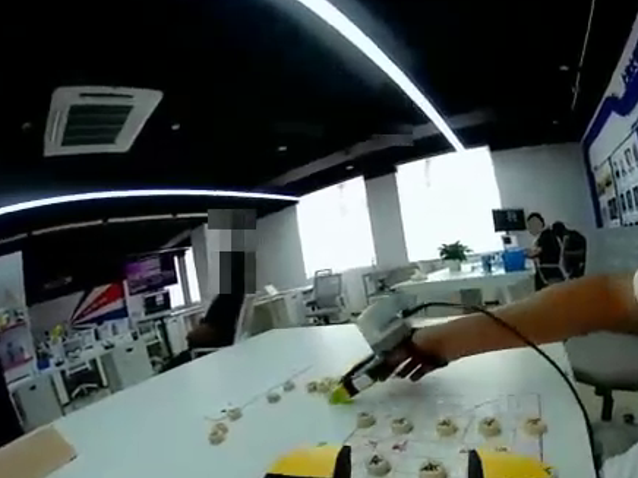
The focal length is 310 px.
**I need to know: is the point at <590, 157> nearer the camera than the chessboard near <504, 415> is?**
No.

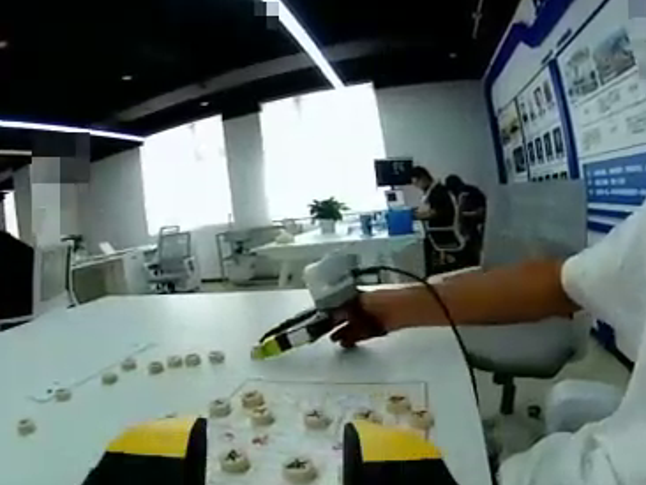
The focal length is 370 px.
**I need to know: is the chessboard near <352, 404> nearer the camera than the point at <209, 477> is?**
No.

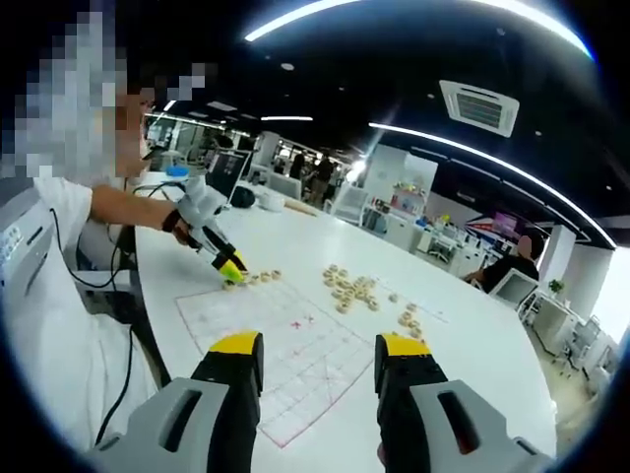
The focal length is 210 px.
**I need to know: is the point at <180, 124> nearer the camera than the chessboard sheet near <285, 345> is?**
No.

